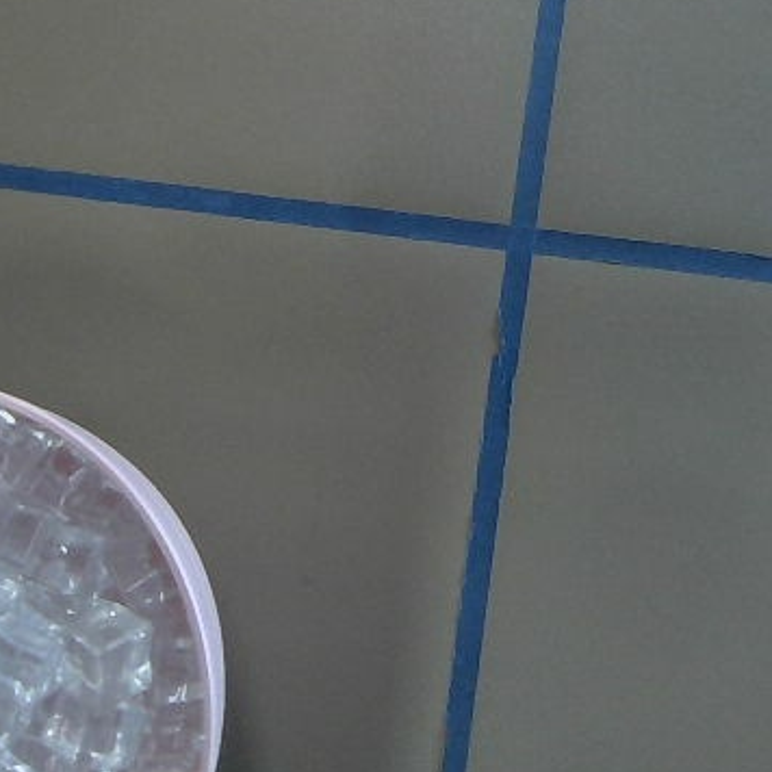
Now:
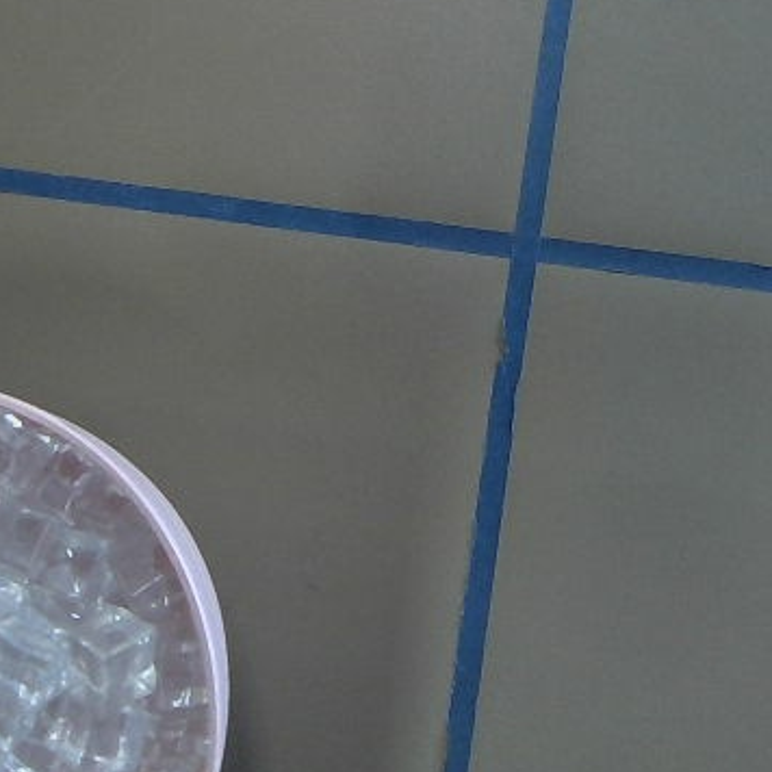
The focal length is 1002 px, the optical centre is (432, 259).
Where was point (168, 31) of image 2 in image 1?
[160, 24]
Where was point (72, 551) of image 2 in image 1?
[66, 548]
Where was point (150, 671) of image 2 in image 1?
[146, 666]
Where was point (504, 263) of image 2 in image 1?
[500, 255]
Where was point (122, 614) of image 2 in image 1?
[117, 610]
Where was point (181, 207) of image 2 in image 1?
[174, 201]
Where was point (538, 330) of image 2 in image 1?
[535, 322]
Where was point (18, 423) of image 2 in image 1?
[11, 419]
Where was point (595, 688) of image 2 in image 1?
[594, 681]
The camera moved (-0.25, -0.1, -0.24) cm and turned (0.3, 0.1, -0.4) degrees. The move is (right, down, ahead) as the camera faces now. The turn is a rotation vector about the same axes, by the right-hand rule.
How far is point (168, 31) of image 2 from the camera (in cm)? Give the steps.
Match in image 1: (160, 24)
Lens distortion: small
Without the rotation = (160, 24) rotated by (-0.3, -0.1, 0.4) degrees = (160, 28)
Parallax in x = 160 - 168 = -8 px, too small to triangulate
Depth ≈ 41.3 cm
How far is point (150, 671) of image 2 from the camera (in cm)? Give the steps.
Match in image 1: (146, 666)
Lens distortion: small
Without the rotation = (146, 666) rotated by (-0.3, -0.1, 0.4) degrees = (141, 670)
Parallax in x = 141 - 150 = -9 px, too small to triangulate
Depth ≈ 32.4 cm
